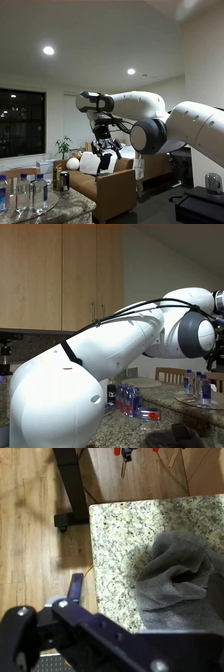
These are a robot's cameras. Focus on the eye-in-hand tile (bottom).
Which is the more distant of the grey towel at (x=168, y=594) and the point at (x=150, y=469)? The point at (x=150, y=469)
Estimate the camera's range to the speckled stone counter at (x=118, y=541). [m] Around 0.559 metres
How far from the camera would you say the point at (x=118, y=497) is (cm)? Around 148.8 centimetres
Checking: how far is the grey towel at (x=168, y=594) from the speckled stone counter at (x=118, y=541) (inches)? Around 7.0 inches
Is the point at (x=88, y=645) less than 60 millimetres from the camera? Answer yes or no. No
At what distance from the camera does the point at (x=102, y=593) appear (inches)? Around 20.9 inches
